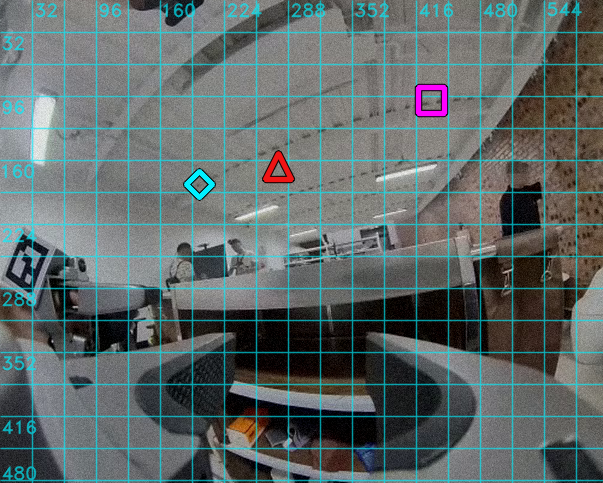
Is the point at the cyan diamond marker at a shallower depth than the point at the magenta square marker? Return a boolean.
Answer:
false
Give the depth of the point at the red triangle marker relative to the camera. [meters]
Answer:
about 3.17 m
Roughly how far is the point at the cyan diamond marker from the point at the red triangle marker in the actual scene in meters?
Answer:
about 1.58 m
